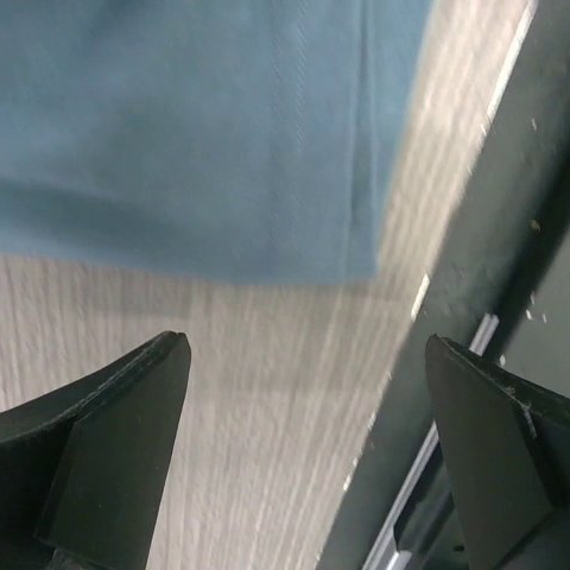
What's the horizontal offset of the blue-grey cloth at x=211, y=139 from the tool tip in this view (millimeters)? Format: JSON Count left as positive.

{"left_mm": 26}

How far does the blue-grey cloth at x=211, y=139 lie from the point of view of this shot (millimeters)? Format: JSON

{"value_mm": 131}

